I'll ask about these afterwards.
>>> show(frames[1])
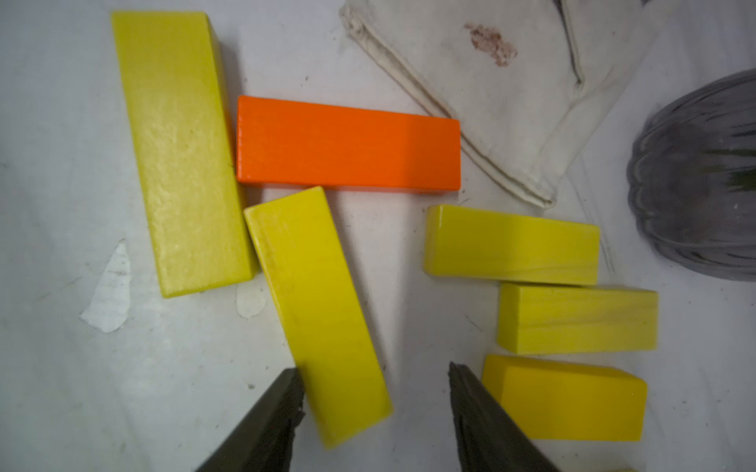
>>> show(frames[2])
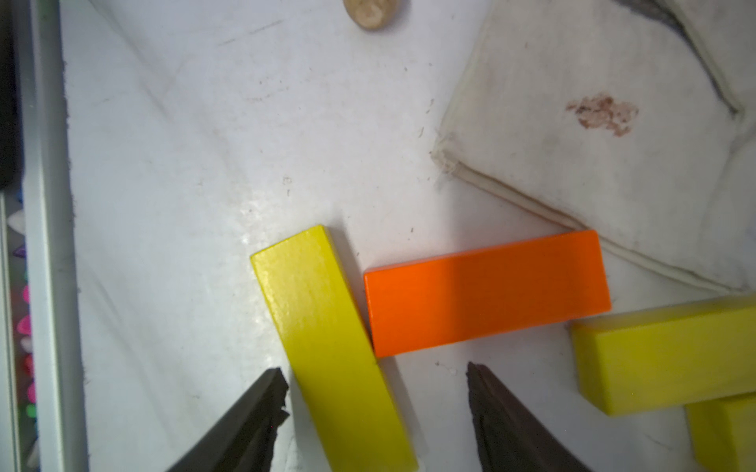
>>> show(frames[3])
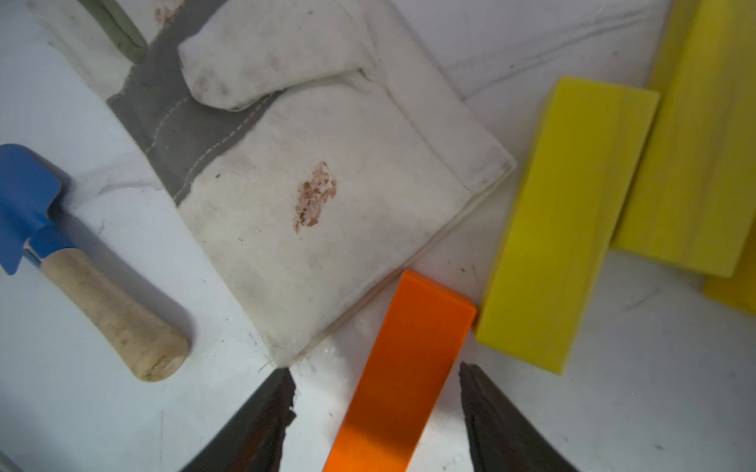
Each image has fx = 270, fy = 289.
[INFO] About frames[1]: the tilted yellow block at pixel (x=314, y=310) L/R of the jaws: Left
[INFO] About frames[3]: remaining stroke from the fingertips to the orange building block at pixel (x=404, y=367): 0.3 inches
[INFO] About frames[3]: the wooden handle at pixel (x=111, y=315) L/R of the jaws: Left
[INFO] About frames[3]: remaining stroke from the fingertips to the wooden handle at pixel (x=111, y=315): 1.6 inches
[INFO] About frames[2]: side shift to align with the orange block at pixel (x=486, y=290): 1.6 inches to the right
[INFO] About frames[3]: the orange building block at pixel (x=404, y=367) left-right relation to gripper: Right
